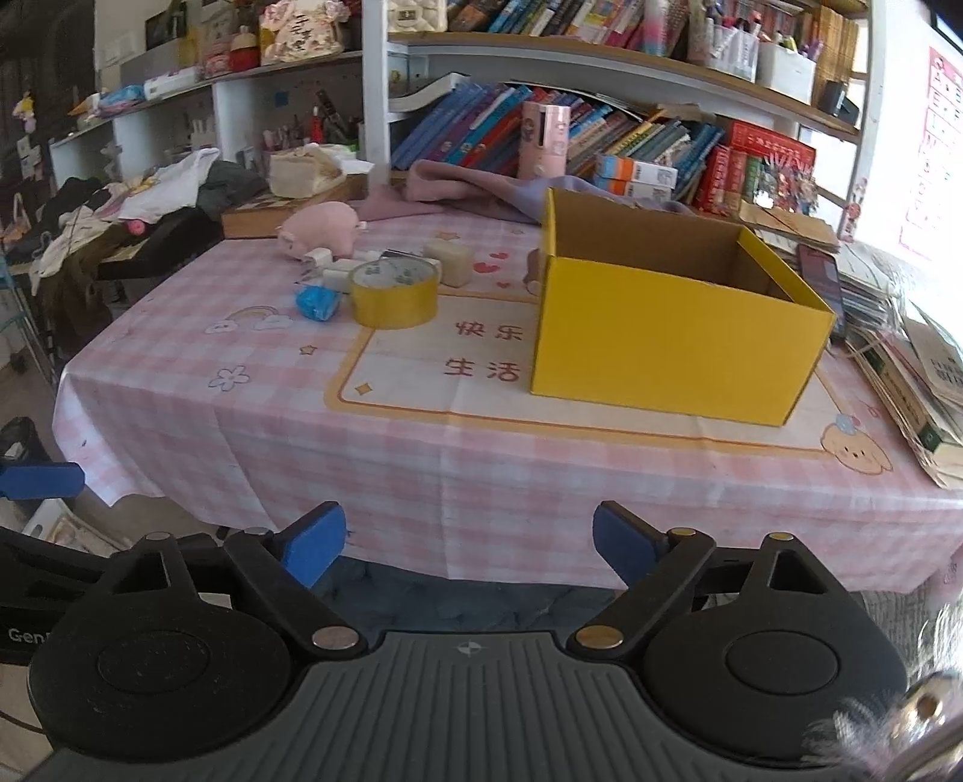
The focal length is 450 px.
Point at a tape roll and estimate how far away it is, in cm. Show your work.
Pixel: (392, 292)
Edge pixels: (350, 295), (437, 290)
Span in the image = √((437 - 350)² + (295 - 290)²) = 87 px
Physical span ≈ 8.4 cm
Distance from the camera = focal length × physical span / span in the image = 450 × 8.4 / 87 = 43.4 cm
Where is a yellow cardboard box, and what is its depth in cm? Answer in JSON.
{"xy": [673, 313], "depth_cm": 28.4}
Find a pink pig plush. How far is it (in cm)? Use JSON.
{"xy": [329, 224], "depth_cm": 51.5}
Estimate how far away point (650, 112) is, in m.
0.687
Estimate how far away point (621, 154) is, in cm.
72.4
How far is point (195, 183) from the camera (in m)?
0.677
